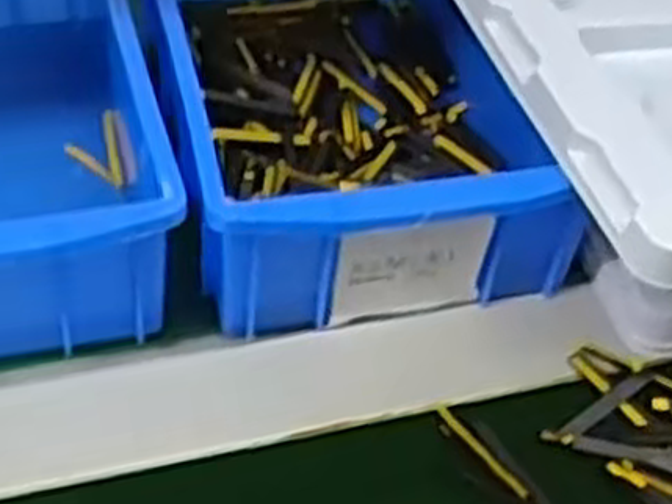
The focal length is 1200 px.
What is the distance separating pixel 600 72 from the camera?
15.50 inches

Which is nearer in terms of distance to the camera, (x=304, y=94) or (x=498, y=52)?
(x=498, y=52)

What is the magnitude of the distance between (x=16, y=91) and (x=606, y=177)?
0.771 ft

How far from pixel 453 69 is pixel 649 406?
174mm

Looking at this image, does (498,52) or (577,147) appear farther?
(498,52)

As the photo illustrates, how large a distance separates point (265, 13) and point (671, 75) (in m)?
0.179

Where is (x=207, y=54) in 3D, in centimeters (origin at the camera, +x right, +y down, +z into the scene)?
(-5.1, -7.8, 47.1)

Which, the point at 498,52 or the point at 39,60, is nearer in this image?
the point at 498,52

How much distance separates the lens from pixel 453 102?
0.480 m

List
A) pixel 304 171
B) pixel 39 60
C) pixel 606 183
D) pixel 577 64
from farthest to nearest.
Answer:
1. pixel 39 60
2. pixel 304 171
3. pixel 577 64
4. pixel 606 183

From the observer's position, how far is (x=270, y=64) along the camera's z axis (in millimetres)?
484

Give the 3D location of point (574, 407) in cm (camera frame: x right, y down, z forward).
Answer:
(7.5, 4.9, 38.2)

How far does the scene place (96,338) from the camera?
14.96 inches

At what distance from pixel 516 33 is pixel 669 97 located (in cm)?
5.5

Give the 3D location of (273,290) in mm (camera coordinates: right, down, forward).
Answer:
(-20, 12, 378)

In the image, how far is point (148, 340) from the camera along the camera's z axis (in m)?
0.385

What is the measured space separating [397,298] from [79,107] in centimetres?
15.3

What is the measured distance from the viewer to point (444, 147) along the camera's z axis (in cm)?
45.8

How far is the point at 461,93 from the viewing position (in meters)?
0.483

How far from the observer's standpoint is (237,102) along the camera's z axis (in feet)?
1.503

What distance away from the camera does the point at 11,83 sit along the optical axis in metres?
0.467

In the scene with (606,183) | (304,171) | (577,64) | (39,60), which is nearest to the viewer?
(606,183)

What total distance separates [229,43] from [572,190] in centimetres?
17.8
